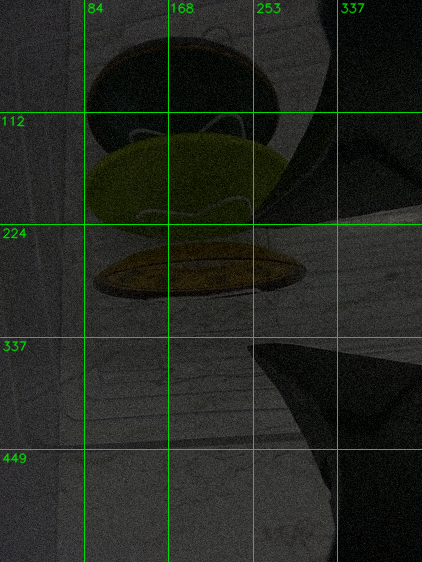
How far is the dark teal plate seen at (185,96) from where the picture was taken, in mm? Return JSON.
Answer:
{"value_mm": 229}
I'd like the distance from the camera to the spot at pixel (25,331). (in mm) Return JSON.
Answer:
{"value_mm": 298}
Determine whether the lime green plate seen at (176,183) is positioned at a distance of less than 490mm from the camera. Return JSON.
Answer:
{"value": true}
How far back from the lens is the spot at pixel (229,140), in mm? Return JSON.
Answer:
{"value_mm": 185}
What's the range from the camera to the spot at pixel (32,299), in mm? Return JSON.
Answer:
{"value_mm": 303}
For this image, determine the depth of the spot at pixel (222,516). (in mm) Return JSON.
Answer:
{"value_mm": 344}
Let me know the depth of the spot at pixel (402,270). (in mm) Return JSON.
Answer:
{"value_mm": 308}
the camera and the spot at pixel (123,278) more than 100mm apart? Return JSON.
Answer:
{"value": true}
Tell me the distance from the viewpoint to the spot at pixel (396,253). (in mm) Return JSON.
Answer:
{"value_mm": 308}
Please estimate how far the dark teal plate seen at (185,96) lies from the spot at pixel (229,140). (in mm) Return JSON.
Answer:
{"value_mm": 71}
